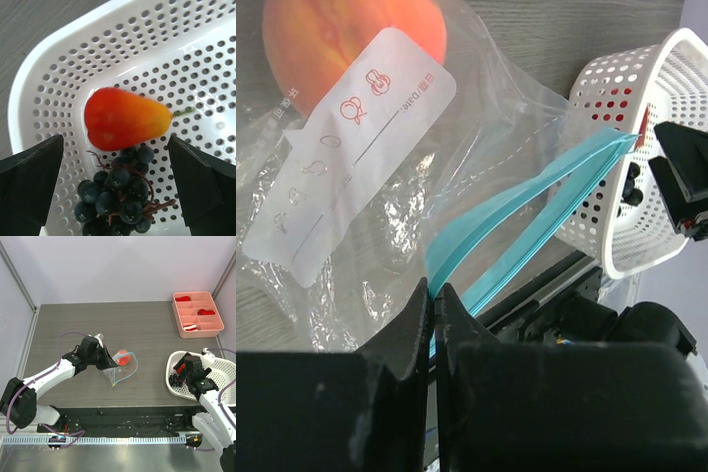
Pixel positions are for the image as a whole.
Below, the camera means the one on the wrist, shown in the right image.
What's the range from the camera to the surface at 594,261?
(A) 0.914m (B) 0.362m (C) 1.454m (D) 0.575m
D

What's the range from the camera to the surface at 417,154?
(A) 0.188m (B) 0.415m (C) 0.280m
C

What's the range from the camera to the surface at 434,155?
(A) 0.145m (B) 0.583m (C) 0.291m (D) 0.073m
C

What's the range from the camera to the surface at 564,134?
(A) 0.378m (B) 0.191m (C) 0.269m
A

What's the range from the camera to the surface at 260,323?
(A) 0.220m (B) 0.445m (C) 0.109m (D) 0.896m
A

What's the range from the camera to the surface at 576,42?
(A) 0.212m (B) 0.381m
B

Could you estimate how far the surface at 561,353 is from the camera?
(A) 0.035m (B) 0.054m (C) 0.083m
A

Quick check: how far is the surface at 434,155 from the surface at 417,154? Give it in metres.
0.016m

